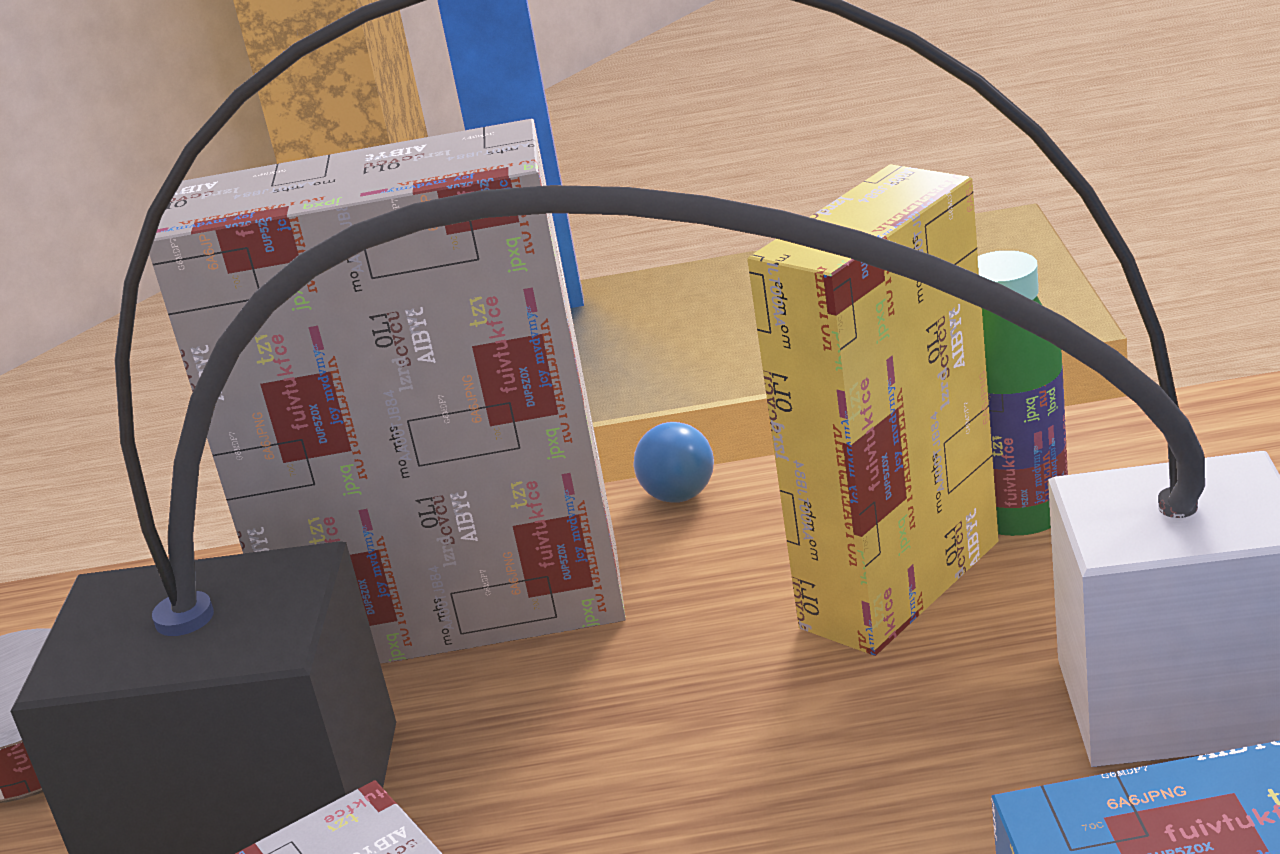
Operator: Camera-to-pixel (448, 83) range? Measure in cm. Digits only.
Robot: 377.2
Operator: Work out how far the ball at (673, 462) is from the camera's viewpoint. Measure in cm. Digits only.
Robot: 87.7
Operator: Compared with pixel (564, 234), is pixel (326, 668) closer to the camera? Yes or no?
Robot: Yes.
Operator: Give the depth of pixel (516, 366) relative to the camera. Measure in cm. Digits only.
Robot: 75.6
Operator: Camera-to-pixel (493, 611) range? Measure in cm. Digits only.
Robot: 81.2
Operator: Assess if the box at (877, 411) is at a larger distance from the camera than pixel (340, 45). Yes or no?
Robot: No.
